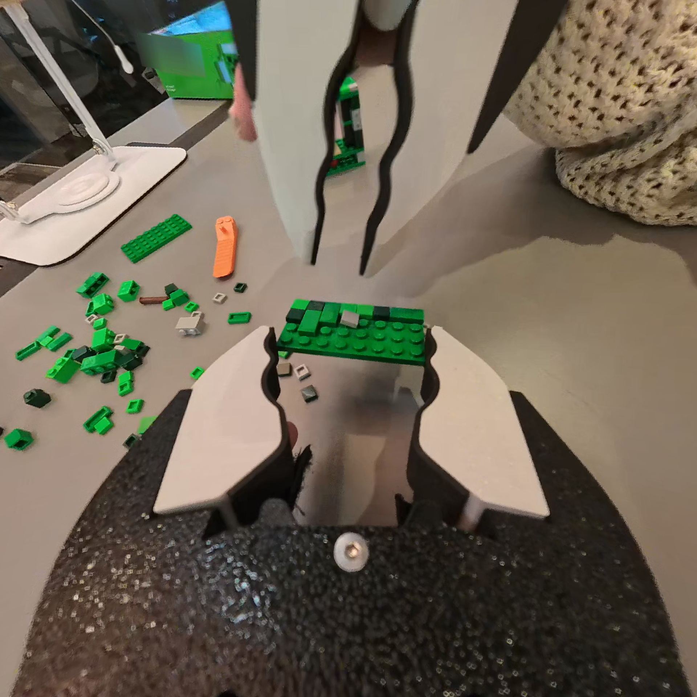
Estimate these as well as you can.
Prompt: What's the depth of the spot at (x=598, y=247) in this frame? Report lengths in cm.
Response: approximately 20.3 cm

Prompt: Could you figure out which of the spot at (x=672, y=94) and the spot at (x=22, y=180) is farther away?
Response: the spot at (x=22, y=180)

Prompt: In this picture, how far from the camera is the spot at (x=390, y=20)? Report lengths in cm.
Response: approximately 10.3 cm

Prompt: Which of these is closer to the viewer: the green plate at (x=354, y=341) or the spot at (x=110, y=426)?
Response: the green plate at (x=354, y=341)

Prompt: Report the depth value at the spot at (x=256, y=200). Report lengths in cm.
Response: approximately 30.2 cm

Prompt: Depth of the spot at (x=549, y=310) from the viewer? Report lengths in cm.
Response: approximately 18.3 cm

